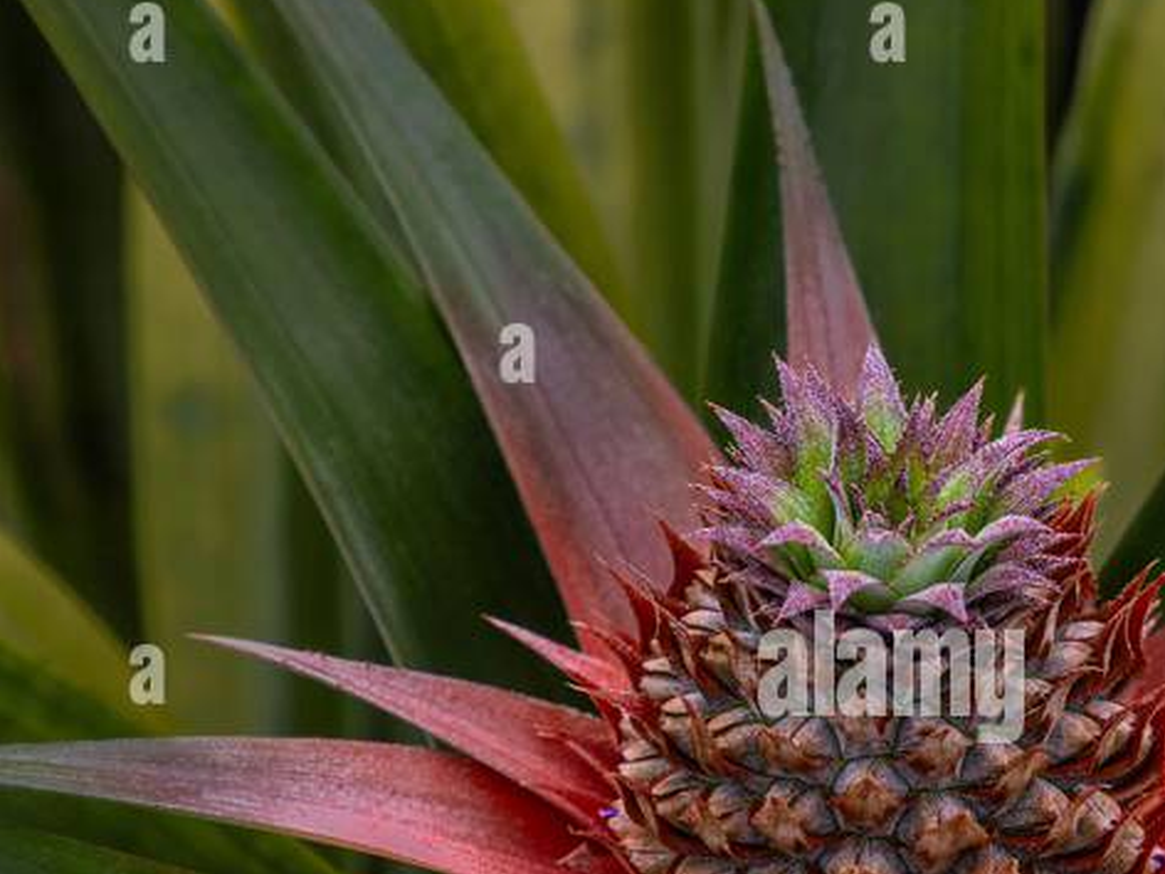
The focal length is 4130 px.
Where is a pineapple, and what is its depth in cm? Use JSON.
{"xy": [892, 786], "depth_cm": 70.1}
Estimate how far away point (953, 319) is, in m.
0.88
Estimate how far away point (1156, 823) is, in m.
0.74
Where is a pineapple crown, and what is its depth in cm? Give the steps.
Location: (892, 502)
Endpoints: (702, 487), (1074, 522)
Size in pixels = √((1074 - 702)² + (522 - 487)²) = 374 px
Real size ≈ 6.5 cm
Distance = focal length × real size / size in pixels = 4130 × 6.5 / 374 = 71.8 cm
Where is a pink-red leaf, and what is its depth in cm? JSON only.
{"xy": [309, 801], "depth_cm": 70.7}
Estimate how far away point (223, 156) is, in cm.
80.9
